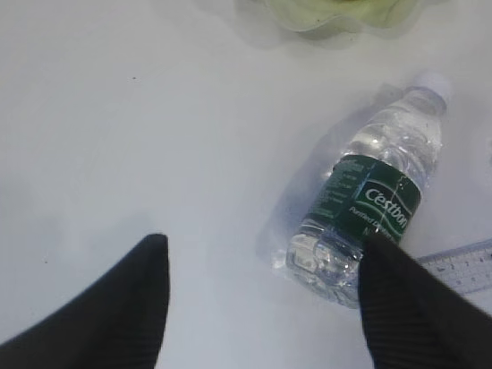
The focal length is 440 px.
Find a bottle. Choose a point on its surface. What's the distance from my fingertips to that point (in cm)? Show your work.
Where the fingertips would meet: at (264, 263), depth ≈ 12.0 cm
Bottle: at (369, 193), depth ≈ 27.4 cm
Forward = object depth - fingertip depth = 27.4 - 12.0 = 15.4 cm
Right of the fingertips ≈ 6.8 cm
Down from the fingertips ≈ -0.3 cm
Total distance = √(forward² + right² + down²) = √(15.4² + 6.8² + (-0.3)²) = 16.8 cm
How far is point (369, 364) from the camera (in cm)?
28.7
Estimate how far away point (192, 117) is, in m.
0.367
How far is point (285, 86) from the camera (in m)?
0.377
